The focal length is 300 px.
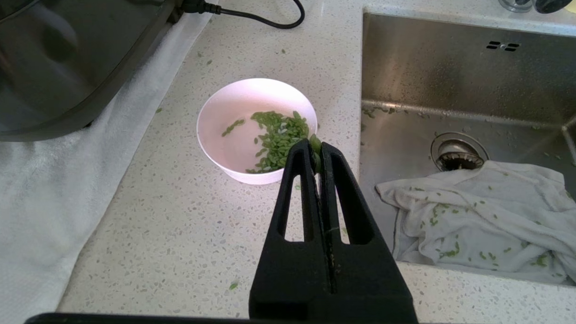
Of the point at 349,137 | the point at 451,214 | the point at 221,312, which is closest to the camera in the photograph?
the point at 221,312

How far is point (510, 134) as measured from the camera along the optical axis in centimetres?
59.7

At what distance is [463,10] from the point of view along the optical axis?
0.48 m

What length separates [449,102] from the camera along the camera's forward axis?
601 millimetres

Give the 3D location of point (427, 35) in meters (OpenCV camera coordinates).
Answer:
(0.234, -0.212, 0.506)

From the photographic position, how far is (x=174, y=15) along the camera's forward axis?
0.40m

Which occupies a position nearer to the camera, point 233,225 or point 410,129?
point 233,225

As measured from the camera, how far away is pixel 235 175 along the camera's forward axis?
0.27 meters

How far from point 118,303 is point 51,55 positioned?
20.5 cm

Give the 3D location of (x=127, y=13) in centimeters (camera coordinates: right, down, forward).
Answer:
(-15.6, -14.4, 29.2)

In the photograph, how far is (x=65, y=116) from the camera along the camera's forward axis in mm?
255

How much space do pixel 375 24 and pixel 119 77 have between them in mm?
399

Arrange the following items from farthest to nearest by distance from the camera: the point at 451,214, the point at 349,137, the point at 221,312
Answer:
the point at 451,214 > the point at 349,137 > the point at 221,312

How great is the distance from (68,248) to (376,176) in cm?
45.8

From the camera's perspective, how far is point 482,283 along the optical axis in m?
0.27

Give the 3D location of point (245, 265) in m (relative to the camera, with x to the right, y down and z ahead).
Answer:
(-0.038, 0.092, 0.268)

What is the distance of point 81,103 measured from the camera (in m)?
0.26

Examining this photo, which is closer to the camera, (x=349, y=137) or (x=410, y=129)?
(x=349, y=137)

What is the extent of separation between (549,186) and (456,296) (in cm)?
41.7

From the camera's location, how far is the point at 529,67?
52.6cm

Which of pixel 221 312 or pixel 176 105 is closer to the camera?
pixel 221 312

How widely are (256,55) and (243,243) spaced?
0.836ft

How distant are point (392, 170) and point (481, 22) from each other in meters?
0.28
